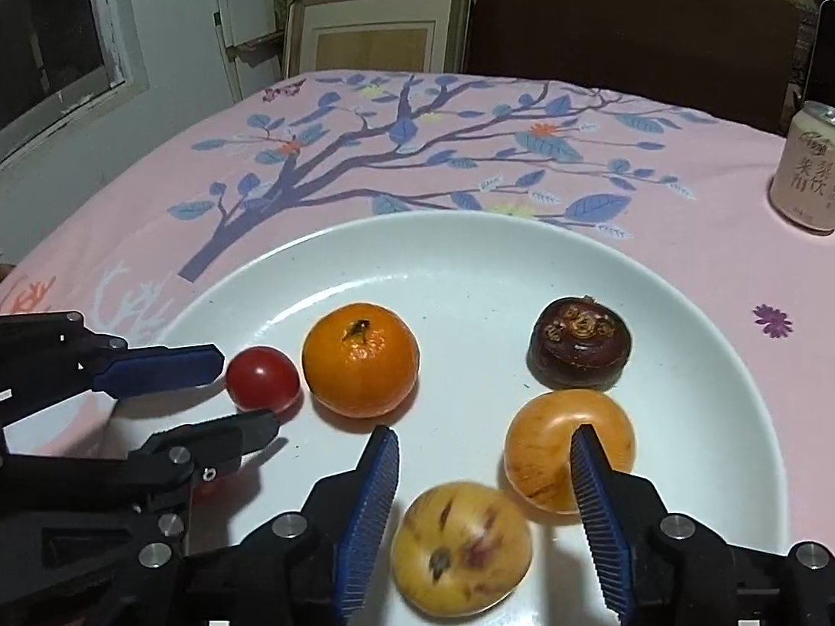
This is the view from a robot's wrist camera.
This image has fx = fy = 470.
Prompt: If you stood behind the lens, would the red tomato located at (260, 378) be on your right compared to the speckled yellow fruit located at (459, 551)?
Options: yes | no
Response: no

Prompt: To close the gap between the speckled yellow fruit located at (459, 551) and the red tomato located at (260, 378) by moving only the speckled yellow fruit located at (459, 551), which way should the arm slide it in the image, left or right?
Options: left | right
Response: left

